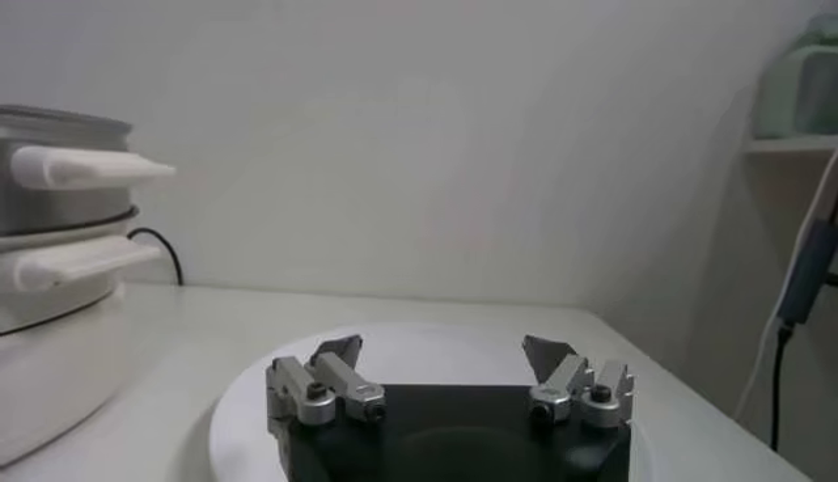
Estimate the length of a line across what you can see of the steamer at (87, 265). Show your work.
Physical span ≈ 21.2 cm
Edge pixels: (87, 115), (87, 414)
Span in the image = 414 − 115 = 299 px
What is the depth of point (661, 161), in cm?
65.2
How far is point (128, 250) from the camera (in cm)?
30.2
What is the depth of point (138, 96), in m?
0.587
